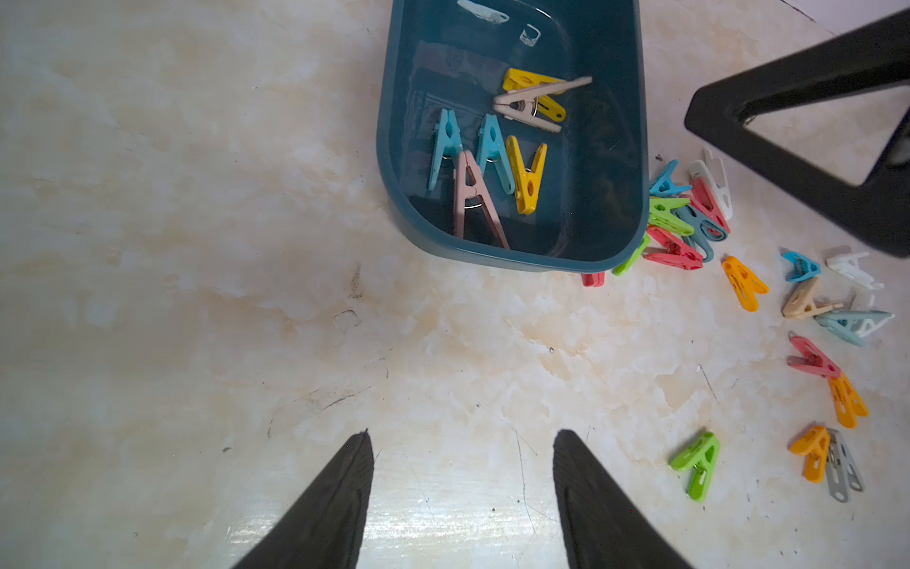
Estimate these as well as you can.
<question>For the yellow clothespin located at 526,176, what's the left/right correction for the gripper? I need it in cm.</question>
<answer>5.1 right</answer>
<question>Tell me how the hand must move, in its own frame, to be at the green clothespin located at 699,457. I need it in cm.</question>
<answer>18.6 right, 13.8 down and 9.5 forward</answer>
<question>Gripper-to-dark teal storage box located at 453,44 alignment offset, please. I need it in cm.</question>
<answer>0.2 left and 12.6 up</answer>
<question>What forward distance along the gripper's pointing direction separates the fingertips from the yellow clothespin located at 526,176? I need it in cm. Just the number.</question>
<answer>17.4</answer>
<question>Up or down, and how much, to bring the fingers in line with the yellow clothespin located at 526,176 in the wrist camera picture? I need it in cm.</question>
<answer>4.4 up</answer>
